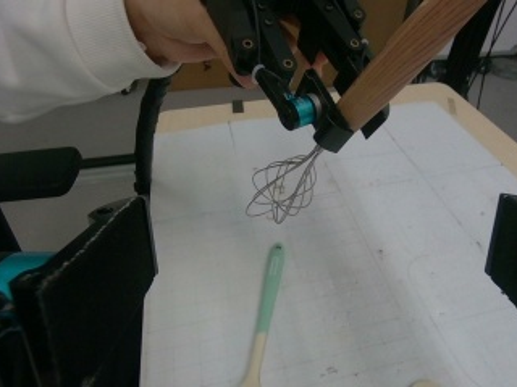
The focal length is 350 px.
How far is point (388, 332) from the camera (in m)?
0.33
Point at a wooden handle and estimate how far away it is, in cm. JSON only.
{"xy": [440, 16], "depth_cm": 12.6}
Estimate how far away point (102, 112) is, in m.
1.78
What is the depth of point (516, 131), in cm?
171.9
